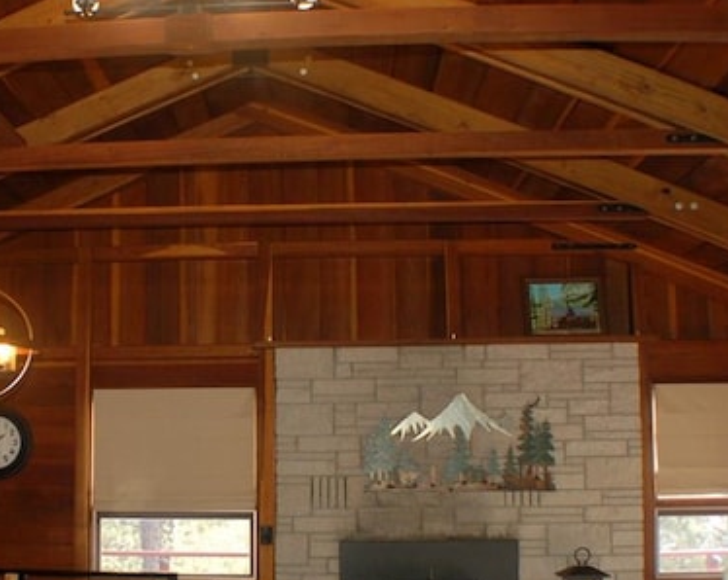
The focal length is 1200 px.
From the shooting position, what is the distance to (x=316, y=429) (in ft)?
27.2

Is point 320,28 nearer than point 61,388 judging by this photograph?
Yes

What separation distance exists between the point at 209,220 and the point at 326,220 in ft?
2.50

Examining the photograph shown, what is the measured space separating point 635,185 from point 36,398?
4.37 meters

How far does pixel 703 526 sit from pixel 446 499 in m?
1.80

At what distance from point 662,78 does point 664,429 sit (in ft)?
10.6

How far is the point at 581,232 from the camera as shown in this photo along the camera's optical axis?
852 centimetres

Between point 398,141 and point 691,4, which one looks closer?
point 691,4

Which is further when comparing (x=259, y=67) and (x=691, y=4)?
(x=259, y=67)

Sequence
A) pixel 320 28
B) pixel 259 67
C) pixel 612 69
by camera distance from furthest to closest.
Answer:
pixel 259 67 > pixel 612 69 > pixel 320 28

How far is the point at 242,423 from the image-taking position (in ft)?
27.5

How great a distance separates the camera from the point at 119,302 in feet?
28.2

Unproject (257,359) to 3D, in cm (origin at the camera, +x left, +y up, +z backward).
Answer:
(75, -49, -845)

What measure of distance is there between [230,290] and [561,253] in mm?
2366

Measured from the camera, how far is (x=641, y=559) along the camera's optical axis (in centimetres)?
819

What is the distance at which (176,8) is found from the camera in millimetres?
5017

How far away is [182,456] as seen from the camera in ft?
27.5

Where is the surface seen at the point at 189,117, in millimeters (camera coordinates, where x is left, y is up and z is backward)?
(1237, 1221, -8516)

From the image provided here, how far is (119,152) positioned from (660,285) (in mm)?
4097

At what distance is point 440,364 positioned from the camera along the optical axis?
8.37 m

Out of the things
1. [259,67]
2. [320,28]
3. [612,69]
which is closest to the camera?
[320,28]

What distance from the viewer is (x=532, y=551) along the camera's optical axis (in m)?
8.15

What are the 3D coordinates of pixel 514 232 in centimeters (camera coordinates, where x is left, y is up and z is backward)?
(-107, 40, -867)
